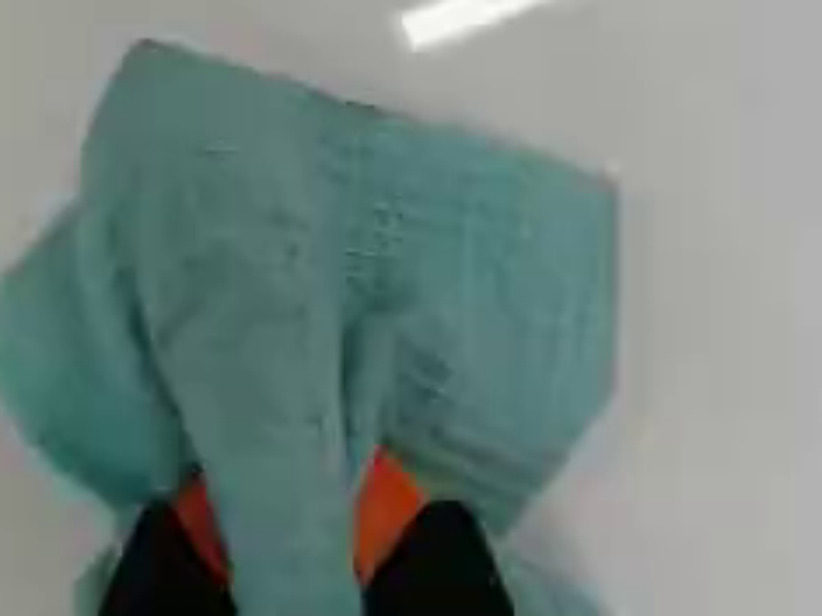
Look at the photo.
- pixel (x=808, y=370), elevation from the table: 0 cm
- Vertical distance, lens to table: 24 cm
